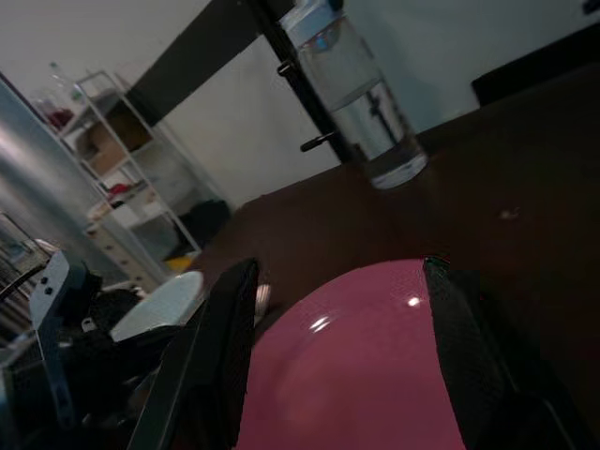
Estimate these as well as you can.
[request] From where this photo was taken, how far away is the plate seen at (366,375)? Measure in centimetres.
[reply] 23 cm
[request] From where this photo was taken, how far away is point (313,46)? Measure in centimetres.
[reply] 39 cm
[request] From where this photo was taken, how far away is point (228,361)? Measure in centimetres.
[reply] 7 cm
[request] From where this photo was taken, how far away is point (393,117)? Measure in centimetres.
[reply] 41 cm
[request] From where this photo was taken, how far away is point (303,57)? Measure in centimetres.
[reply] 41 cm
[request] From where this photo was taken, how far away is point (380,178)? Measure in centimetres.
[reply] 45 cm
